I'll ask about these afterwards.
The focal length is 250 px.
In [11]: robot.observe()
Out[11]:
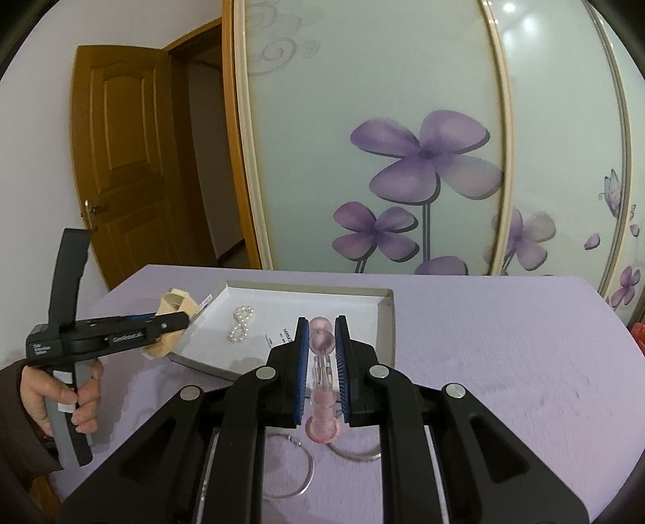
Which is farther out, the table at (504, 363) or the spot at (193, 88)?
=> spot at (193, 88)
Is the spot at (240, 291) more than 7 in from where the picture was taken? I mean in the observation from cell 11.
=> Yes
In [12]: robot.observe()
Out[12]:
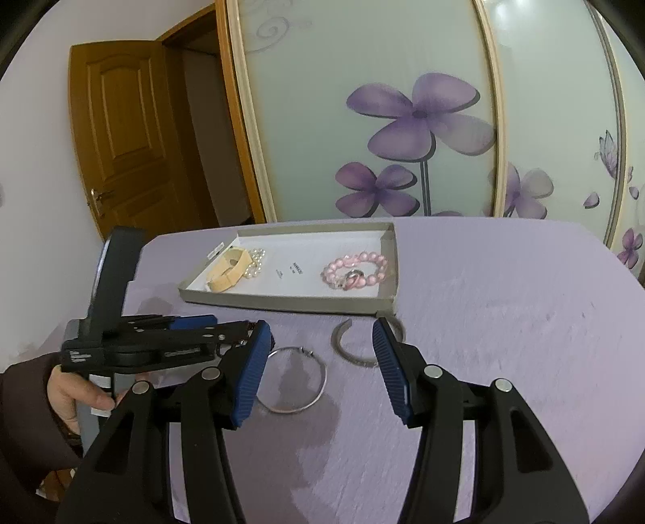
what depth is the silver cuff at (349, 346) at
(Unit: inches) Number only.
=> 8.8
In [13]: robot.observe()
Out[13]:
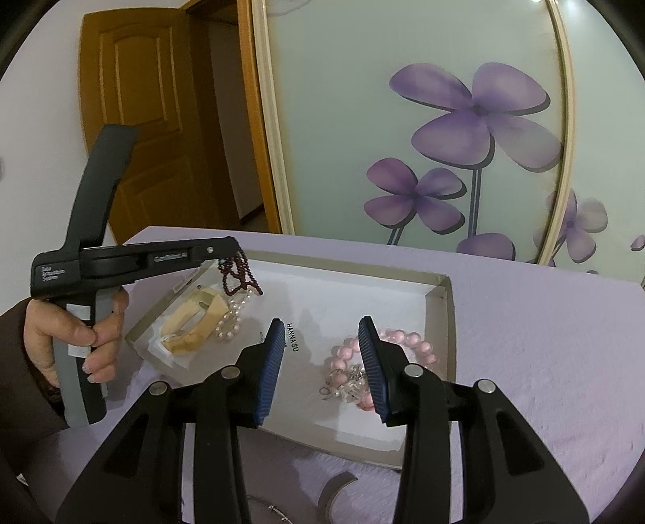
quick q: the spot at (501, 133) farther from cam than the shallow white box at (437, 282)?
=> Yes
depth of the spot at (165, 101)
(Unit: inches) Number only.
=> 41.0
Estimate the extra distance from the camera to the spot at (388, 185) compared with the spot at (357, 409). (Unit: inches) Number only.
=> 17.9
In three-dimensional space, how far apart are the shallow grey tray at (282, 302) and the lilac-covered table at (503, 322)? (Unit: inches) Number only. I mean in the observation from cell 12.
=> 9.6
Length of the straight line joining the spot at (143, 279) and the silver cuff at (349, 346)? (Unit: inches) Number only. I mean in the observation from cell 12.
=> 17.3
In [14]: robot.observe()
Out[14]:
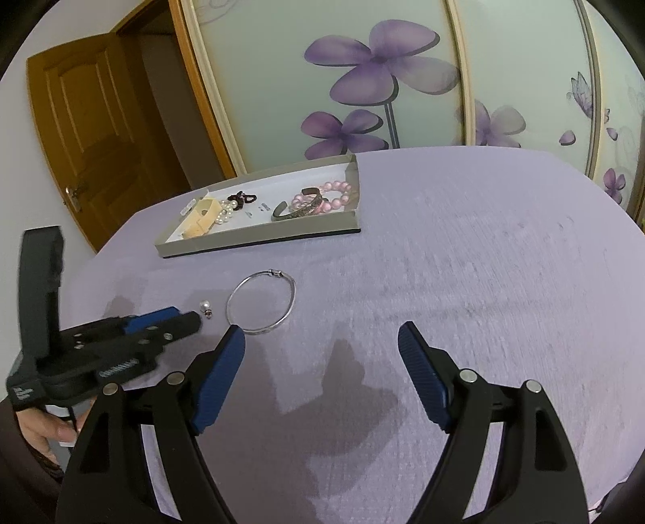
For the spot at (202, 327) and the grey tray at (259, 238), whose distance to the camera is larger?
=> grey tray at (259, 238)
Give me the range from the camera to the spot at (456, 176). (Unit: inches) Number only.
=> 12.3
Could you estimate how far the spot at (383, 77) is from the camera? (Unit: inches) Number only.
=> 22.9
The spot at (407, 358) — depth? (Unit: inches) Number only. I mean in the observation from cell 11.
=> 10.6
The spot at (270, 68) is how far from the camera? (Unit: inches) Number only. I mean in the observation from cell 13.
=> 20.0
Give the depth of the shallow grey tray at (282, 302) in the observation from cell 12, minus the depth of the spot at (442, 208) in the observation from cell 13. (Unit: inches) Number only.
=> -12.5
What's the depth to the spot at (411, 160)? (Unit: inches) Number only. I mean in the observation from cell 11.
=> 25.1
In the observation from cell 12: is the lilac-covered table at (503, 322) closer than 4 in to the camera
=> No
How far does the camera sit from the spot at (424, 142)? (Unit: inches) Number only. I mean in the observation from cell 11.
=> 23.8
